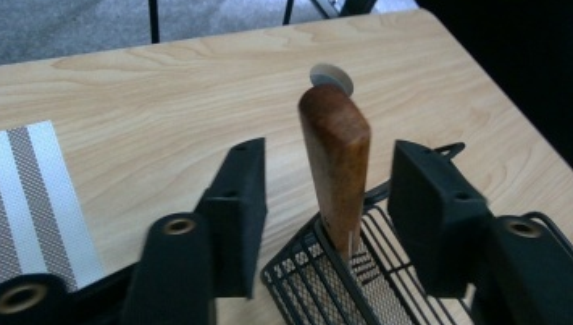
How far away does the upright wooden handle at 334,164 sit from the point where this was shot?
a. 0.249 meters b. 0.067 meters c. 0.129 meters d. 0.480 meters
b
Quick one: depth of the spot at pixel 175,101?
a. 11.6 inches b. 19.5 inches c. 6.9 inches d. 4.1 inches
a
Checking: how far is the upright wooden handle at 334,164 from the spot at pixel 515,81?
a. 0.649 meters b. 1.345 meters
b
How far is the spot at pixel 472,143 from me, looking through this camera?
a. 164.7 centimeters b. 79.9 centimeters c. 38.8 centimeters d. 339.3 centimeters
c
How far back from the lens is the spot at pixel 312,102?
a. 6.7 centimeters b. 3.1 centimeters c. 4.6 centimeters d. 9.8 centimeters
a
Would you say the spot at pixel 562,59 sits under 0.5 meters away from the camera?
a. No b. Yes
a
